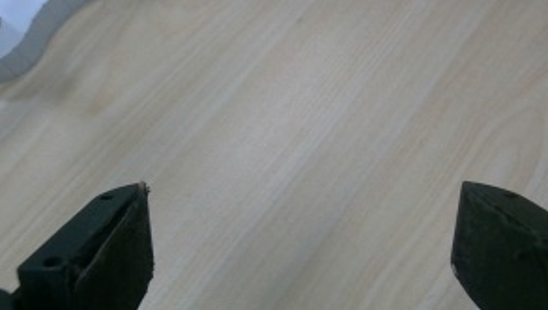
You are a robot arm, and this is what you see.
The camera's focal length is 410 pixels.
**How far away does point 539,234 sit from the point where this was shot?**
6.9 centimetres

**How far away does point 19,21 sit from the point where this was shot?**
22.1 centimetres

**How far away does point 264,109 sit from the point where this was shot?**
20.9 centimetres

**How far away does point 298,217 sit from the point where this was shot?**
18.7 centimetres

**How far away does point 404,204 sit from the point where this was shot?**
18.7 centimetres

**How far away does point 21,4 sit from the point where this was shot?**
22.6 centimetres

